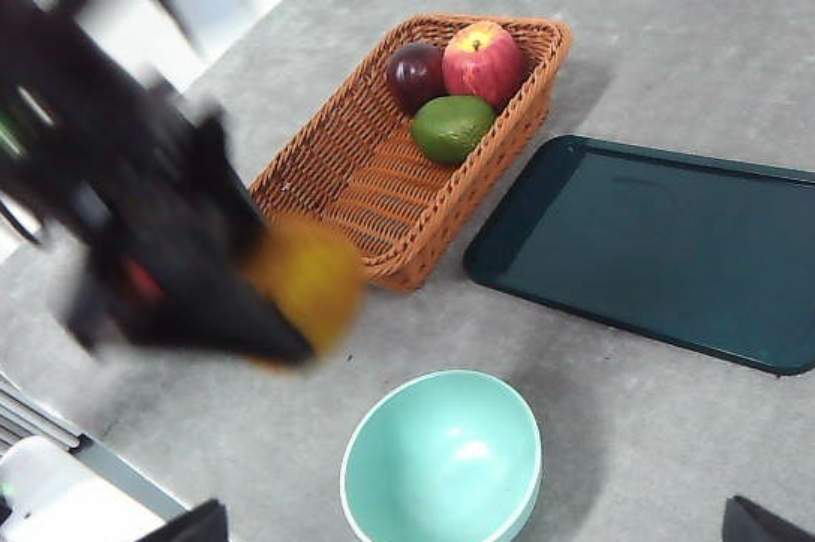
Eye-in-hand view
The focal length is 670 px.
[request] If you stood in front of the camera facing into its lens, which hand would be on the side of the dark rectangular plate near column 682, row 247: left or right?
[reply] left
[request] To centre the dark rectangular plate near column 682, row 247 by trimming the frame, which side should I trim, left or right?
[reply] left
